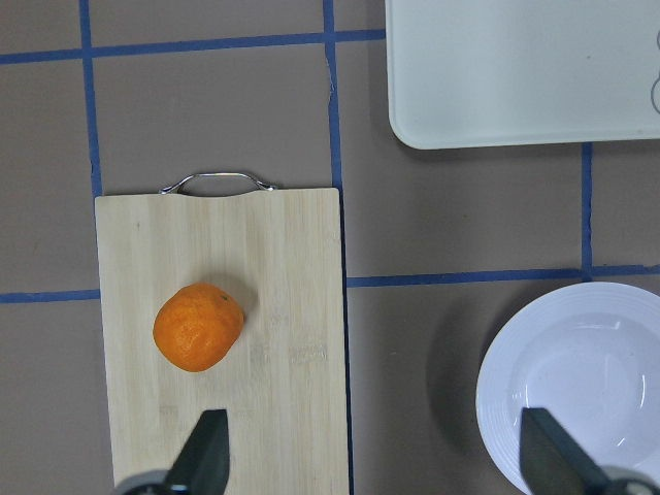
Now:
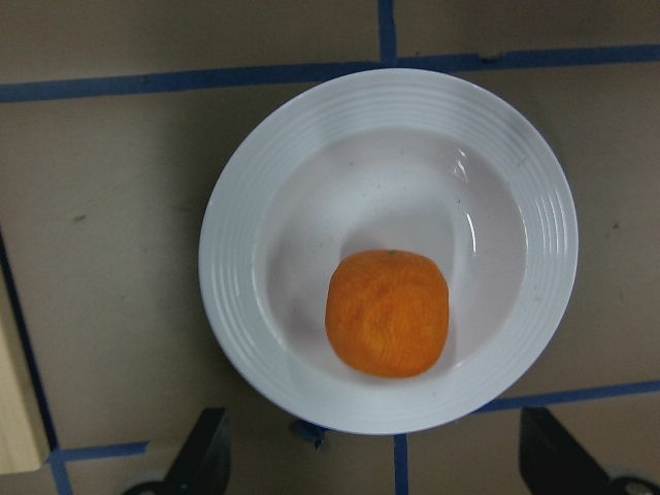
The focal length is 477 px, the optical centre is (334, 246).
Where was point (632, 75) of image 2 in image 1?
out of view
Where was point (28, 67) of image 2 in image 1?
[359, 270]
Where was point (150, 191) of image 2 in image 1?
[421, 343]
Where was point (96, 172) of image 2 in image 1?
[390, 331]
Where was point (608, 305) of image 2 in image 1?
out of view
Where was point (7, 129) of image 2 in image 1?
[343, 305]
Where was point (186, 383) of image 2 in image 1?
[431, 474]
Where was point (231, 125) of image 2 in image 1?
[475, 304]
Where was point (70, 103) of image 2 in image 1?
[380, 290]
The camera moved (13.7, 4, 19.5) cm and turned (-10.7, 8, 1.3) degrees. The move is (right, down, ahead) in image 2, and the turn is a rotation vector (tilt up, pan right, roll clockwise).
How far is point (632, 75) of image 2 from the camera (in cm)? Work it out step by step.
Match in image 1: out of view, so can't triangulate
Depth ≈ 31.5 cm
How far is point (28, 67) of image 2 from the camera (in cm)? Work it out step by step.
Match in image 1: (359, 270)
Lens distortion: small
Without the rotation = (359, 270) rotated by (10.7, -8, -1.3) degrees = (292, 180)
Shift in x = 292 - 28 = 264 px
Pixels from centre = 292 - 334 = -42 px
Depth = (focal length * move right - pixels from centre * move ahead) / shift = (477 * 13.7 - (-42) * 19.5) / 264 = (6534.9 - (-819)) / 264 = 7353.9 / 264 = 27.9 cm
